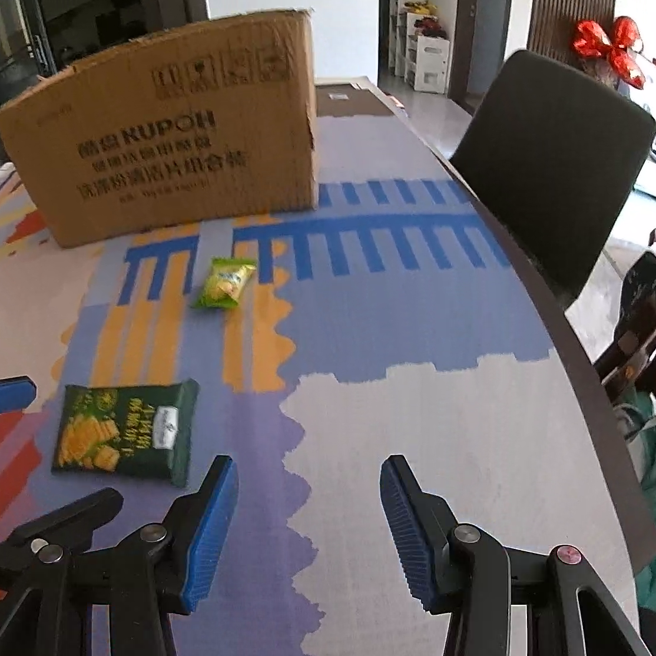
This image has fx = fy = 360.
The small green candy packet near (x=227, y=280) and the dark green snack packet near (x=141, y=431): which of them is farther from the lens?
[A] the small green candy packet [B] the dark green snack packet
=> A
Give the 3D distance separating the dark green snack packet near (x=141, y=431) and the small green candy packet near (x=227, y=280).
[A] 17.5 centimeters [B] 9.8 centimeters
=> B
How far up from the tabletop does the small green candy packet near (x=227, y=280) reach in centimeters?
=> 1.6 centimeters.
